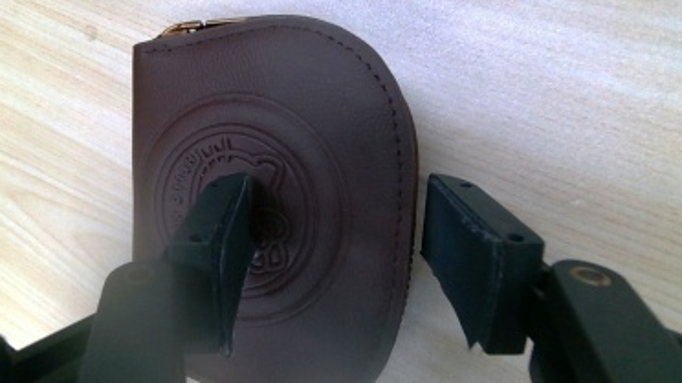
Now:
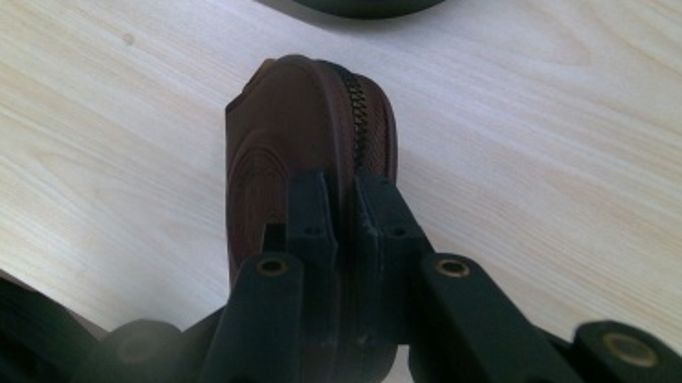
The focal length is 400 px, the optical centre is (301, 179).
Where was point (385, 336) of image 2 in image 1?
on the gripper
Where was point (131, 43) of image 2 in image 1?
[94, 36]
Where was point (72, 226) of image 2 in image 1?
[55, 282]
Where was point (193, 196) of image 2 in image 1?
hidden
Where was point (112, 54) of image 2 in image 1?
[75, 55]
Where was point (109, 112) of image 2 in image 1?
[79, 133]
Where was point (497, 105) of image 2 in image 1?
out of view
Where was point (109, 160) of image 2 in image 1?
[85, 196]
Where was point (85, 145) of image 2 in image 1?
[58, 179]
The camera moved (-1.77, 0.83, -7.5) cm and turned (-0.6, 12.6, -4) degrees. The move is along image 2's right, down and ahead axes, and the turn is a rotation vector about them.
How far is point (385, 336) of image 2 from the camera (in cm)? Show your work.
Match in image 1: it moves with the camera, so can't triangulate
Depth by eye ≈ 8.3 cm
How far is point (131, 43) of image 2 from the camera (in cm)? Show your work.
Match in image 1: (94, 36)
Lens distortion: small
Corrected for the turn = (94, 36) rotated by (0.6, -12.6, 4) degrees = (-22, -11)
Disparity in x = -22 - 131 = -153 px
Pixels from centre = -22 - 301 = -323 px
Depth = (focal length · move right - pixels from centre · move ahead) / disparity = (400 · (-1.77) - (-323) · (-7.5)) / (-153) = (-708 - 2422.5) / (-153) = -3130.5 / (-153) = 20.5 cm
